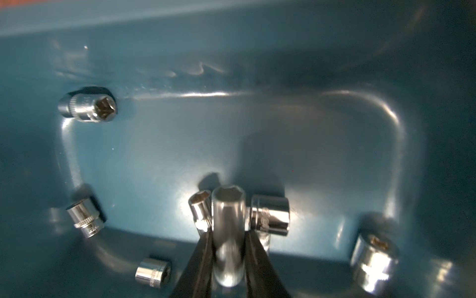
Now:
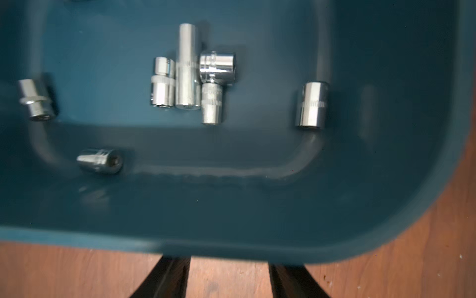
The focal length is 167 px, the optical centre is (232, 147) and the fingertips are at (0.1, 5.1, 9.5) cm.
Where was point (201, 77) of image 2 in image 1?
[250, 226]
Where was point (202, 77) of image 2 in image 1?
[251, 226]
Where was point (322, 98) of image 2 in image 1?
[387, 271]
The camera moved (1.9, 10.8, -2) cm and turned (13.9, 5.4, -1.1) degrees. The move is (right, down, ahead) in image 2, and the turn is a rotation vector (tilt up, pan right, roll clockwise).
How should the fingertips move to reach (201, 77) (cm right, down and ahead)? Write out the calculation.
In image 1: (250, 226)
Lens distortion: small
With the camera's turn undone = (250, 226) rotated by (-13.9, -5.4, 1.1) degrees = (234, 283)
Parallax in y = 283 − 77 = 206 px
Pixels from centre = 283 − 147 = 136 px
Depth = (focal length × move down − pixels from centre × move ahead) ÷ parallax = (167 × 10.8 − 136 × (-2)) ÷ 206 = (1803.6 − (-272)) ÷ 206 = 2075.6 ÷ 206 = 10.1 cm
Right of the camera ≈ -1.8 cm
Down from the camera ≈ -3.9 cm
Offset = (right, down, depth) − fingertips = (-1.8, -3.9, 10.1) − (0.1, 5.1, 9.5) = (-1.9, -9.0, 0.6) cm
Would the fingertips close on that exact spot? no
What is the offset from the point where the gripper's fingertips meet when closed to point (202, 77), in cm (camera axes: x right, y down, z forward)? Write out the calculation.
In image 1: (251, 226)
Lens distortion: small
With the camera's turn undone = (251, 226) rotated by (-13.9, -5.4, 1.1) degrees = (235, 283)
Parallax in y = 283 − 77 = 206 px
Pixels from centre = 283 − 147 = 136 px
Depth = (focal length × move down − pixels from centre × move ahead) ÷ parallax = (167 × 10.8 − 136 × (-2)) ÷ 206 = (1803.6 − (-272)) ÷ 206 = 2075.6 ÷ 206 = 10.1 cm
Right of the camera ≈ -1.8 cm
Down from the camera ≈ -3.9 cm
Offset = (right, down, depth) − fingertips = (-1.8, -3.9, 10.1) − (0.1, 5.1, 9.5) = (-1.9, -9.0, 0.6) cm
Would the fingertips close on that exact spot? no
